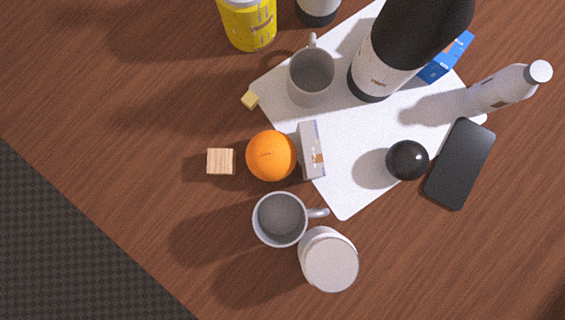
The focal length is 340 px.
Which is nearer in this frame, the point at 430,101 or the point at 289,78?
the point at 289,78

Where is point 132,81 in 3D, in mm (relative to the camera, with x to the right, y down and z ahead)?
(-257, -136, 578)

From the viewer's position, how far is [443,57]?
51.5cm

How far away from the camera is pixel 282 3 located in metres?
0.59

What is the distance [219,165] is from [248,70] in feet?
0.58

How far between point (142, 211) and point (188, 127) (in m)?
0.16

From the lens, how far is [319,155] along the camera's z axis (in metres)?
0.49

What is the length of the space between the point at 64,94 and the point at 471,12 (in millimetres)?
611

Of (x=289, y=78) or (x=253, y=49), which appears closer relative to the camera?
(x=289, y=78)

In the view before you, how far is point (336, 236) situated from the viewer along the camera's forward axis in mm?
457

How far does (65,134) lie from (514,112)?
2.516ft

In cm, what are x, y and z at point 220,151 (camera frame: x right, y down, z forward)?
(-9.8, -1.3, 52.8)

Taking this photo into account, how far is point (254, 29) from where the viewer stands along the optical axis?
50.2cm

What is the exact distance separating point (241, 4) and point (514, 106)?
0.49m

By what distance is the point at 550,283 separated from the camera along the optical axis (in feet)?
1.81

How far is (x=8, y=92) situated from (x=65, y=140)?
0.428 ft

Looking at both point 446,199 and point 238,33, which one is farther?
point 446,199

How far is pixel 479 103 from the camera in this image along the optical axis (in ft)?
1.78

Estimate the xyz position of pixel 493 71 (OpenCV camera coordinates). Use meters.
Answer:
(0.367, -0.155, 0.585)

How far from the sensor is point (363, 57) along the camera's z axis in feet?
1.53

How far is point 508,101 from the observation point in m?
0.49
